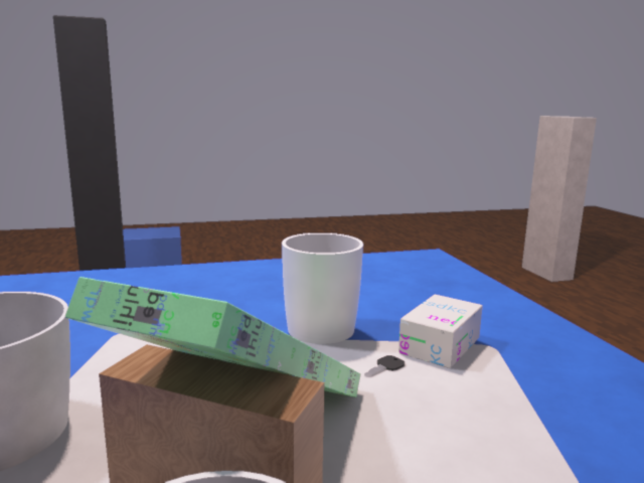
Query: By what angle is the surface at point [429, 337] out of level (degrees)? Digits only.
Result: 90
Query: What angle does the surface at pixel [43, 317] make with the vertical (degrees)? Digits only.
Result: 3
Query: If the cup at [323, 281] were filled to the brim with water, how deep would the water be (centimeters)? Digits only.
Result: 9.1
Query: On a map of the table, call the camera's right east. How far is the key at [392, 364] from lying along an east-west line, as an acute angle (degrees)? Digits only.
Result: 42
